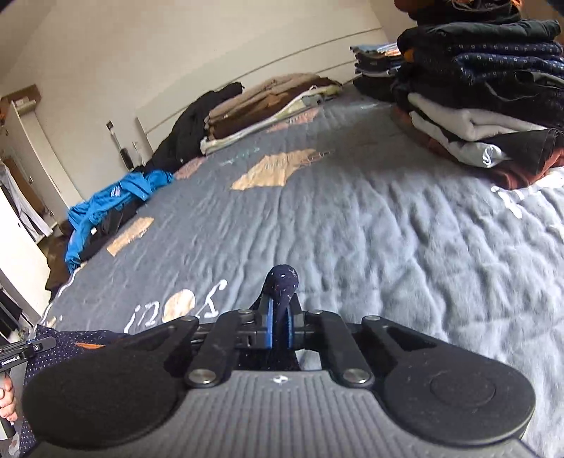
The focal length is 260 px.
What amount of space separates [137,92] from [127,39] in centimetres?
44.2

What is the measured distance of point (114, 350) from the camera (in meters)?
0.06

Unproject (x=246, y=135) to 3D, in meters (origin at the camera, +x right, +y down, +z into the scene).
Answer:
(-0.146, -0.453, 1.101)

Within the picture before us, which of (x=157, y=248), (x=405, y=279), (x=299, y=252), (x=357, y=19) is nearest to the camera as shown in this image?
(x=405, y=279)

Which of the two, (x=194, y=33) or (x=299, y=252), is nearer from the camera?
(x=299, y=252)

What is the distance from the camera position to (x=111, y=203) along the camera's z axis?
92.4 cm

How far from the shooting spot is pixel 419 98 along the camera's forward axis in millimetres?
408

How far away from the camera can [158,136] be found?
1553 millimetres

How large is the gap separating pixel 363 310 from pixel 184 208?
590mm

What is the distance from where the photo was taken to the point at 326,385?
54 mm

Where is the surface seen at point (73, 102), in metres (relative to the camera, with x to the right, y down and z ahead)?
(-1.699, -1.116, 1.437)

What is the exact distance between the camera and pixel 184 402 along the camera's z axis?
1.83 inches

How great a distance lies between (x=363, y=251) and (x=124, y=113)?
1992mm

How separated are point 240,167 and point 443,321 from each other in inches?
27.43

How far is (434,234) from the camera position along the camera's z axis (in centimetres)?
22.9

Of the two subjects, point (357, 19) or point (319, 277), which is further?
point (357, 19)

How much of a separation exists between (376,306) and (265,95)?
1121mm

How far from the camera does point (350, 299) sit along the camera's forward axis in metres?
0.23

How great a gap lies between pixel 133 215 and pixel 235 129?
589mm

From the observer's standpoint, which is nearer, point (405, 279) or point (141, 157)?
point (405, 279)

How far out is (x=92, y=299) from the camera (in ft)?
1.59

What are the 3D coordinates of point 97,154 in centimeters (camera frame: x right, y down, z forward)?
(-151.1, -69.1, 172.0)

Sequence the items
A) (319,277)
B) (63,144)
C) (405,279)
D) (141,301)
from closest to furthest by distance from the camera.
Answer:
(405,279) → (319,277) → (141,301) → (63,144)
